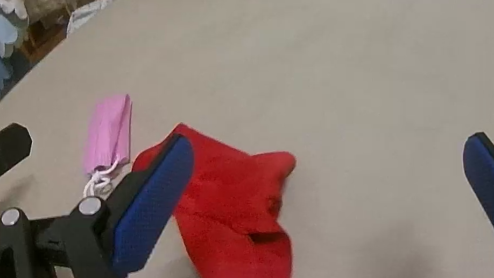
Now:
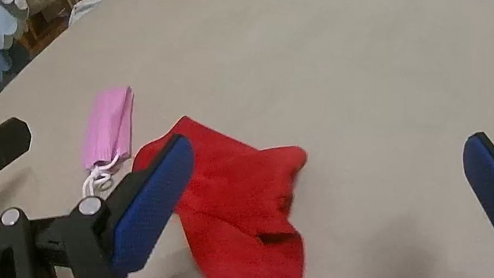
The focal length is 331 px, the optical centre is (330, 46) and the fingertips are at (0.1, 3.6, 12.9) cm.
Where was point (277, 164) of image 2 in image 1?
[267, 168]
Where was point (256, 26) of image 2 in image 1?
[250, 36]
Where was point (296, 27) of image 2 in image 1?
[289, 37]
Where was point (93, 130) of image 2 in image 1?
[93, 134]
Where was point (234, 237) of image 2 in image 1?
[227, 237]
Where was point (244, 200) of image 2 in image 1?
[236, 202]
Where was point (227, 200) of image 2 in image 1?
[221, 202]
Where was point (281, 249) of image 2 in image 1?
[271, 248]
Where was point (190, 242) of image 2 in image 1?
[187, 242]
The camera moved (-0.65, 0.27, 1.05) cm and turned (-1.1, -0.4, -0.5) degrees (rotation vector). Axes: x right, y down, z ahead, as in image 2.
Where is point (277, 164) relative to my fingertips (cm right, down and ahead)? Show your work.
Same point in image 1: (267, 168)
Lens distortion: small
Corrected for the turn = (267, 168) rotated by (1.1, 0.4, 0.5) degrees = (269, 160)
Shift in x = 269 - 277 = -8 px, too small to triangulate
Estimated depth ≈ 16.7 cm
Right of the camera ≈ -2.8 cm
Down from the camera ≈ 6.2 cm
From the fingertips = (right, down, depth) - fingertips = (-2.8, 6.2, 16.7) - (0.1, 3.6, 12.9) = (-2.9, 2.6, 3.8) cm
Between the fingers? no
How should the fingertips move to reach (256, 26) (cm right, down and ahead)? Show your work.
Same point in image 1: (250, 36)
Lens distortion: small
Corrected for the turn = (250, 36) rotated by (1.1, 0.4, 0.5) degrees = (252, 29)
Shift in x = 252 - 256 = -4 px, too small to triangulate
Estimated depth ≈ 32.0 cm
Right of the camera ≈ -7.3 cm
Down from the camera ≈ -2.0 cm
From the fingertips = (right, down, depth) - fingertips = (-7.3, -2.0, 32.0) - (0.1, 3.6, 12.9) = (-7.4, -5.6, 19.1) cm
Between the fingers? no
